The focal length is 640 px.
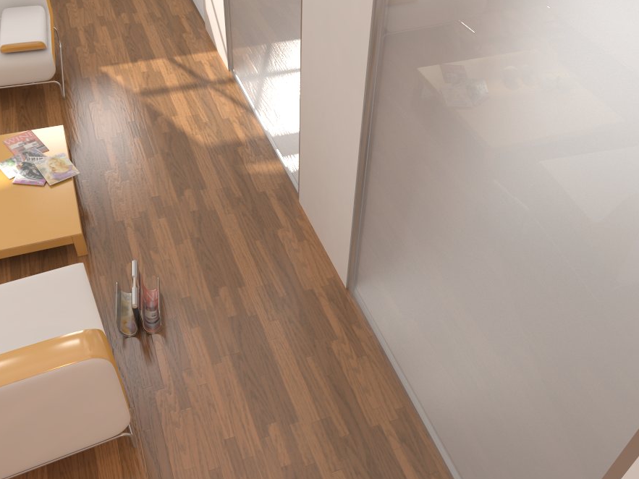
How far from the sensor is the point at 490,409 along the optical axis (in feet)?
6.81

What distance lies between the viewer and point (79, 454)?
2.51 m

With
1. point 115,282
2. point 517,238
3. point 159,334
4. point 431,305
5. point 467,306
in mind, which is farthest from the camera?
point 115,282

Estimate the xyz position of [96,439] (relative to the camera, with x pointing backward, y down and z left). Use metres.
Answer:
(-2.33, 0.73, 0.81)

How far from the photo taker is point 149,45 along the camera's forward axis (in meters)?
4.93

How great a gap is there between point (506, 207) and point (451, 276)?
1.47 feet

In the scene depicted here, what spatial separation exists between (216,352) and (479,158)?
159 cm

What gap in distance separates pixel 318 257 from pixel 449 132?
1.52 metres

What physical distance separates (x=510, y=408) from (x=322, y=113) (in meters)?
1.58

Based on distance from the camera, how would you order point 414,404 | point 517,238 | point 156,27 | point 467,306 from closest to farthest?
point 517,238
point 467,306
point 414,404
point 156,27

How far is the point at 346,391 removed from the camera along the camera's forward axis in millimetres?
2752

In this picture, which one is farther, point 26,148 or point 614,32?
point 26,148

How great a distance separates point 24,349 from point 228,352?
99 centimetres

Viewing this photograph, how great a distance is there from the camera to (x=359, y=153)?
2625mm

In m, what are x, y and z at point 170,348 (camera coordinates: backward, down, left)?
(-2.89, 0.49, 0.67)

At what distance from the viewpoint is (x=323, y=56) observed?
276 cm

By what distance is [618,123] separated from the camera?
4.25ft

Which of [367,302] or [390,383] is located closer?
[390,383]

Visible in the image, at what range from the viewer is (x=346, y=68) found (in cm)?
254

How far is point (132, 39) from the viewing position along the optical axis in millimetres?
4990

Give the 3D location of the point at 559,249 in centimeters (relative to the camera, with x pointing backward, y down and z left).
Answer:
(-156, 3, -59)

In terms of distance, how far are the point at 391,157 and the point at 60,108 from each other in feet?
9.15
